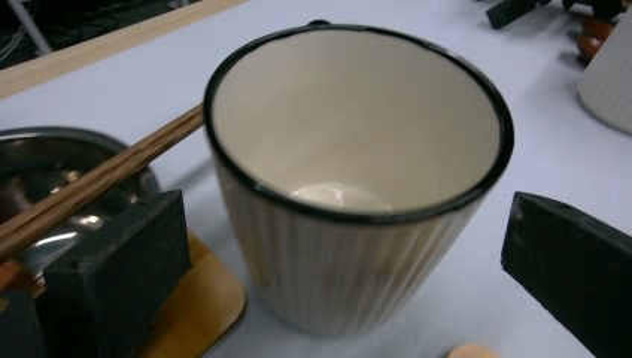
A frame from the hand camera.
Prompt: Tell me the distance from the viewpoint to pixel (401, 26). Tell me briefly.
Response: The z-distance from the camera to pixel (401, 26) is 34.1 cm.

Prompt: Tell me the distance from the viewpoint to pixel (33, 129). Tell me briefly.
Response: The z-distance from the camera to pixel (33, 129) is 14.9 cm.

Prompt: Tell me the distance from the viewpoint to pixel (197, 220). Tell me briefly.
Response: The z-distance from the camera to pixel (197, 220) is 17.8 cm.

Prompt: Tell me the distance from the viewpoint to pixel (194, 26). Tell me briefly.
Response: The z-distance from the camera to pixel (194, 26) is 32.8 cm.

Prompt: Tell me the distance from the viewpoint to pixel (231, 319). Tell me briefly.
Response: The z-distance from the camera to pixel (231, 319) is 14.1 cm.

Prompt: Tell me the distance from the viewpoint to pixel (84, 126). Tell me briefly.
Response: The z-distance from the camera to pixel (84, 126) is 22.6 cm.

